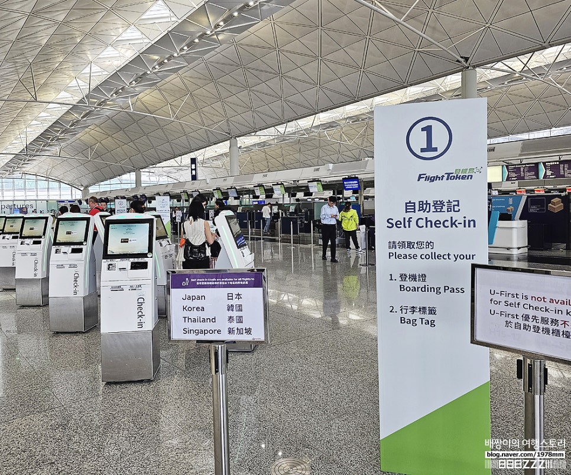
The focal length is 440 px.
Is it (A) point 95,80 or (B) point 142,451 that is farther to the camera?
(A) point 95,80

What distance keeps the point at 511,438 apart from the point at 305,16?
720 inches

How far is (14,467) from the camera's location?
295cm

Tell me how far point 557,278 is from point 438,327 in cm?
92

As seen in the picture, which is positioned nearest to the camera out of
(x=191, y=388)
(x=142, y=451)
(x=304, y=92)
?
(x=142, y=451)

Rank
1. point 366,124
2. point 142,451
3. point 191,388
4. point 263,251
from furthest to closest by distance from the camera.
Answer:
1. point 366,124
2. point 263,251
3. point 191,388
4. point 142,451

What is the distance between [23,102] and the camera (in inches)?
1116

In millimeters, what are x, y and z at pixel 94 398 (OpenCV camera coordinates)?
(-1764, 1488, 4047)

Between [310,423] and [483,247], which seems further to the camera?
[310,423]

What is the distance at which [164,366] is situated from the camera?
4895mm

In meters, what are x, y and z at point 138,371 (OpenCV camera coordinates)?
(-1.49, 1.35, 4.42)

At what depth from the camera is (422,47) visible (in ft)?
57.3

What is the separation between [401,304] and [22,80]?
2641cm

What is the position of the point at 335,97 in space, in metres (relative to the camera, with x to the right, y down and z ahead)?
(2.62, -7.37, 22.98)

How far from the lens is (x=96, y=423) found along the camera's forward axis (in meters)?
3.54

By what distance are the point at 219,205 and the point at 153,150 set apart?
118 ft

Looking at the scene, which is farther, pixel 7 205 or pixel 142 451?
pixel 7 205

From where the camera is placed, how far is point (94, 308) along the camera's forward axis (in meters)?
6.55

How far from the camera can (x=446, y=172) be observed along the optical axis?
2.64m

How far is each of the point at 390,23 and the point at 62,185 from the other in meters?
62.0

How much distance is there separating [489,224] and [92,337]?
38.3 ft

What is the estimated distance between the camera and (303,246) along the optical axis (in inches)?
724

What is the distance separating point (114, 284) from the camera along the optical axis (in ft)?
14.6
